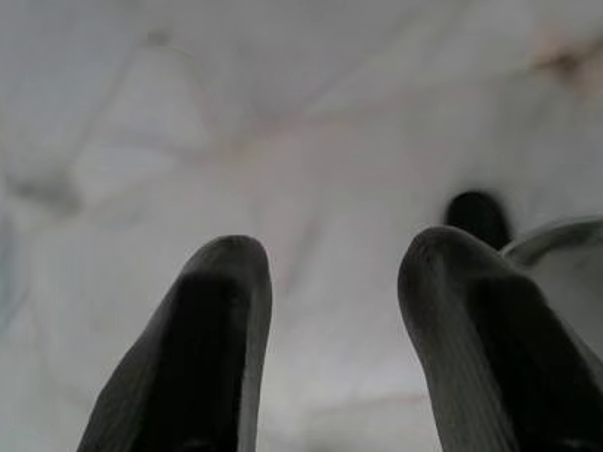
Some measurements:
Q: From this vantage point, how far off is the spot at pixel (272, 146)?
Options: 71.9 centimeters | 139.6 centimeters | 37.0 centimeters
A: 71.9 centimeters
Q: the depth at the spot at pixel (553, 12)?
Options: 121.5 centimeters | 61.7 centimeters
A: 61.7 centimeters
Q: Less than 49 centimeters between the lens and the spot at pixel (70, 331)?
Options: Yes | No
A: No
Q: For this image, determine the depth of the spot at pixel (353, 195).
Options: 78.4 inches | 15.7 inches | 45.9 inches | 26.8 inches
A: 26.8 inches
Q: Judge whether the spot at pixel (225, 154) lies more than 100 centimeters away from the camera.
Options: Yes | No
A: No
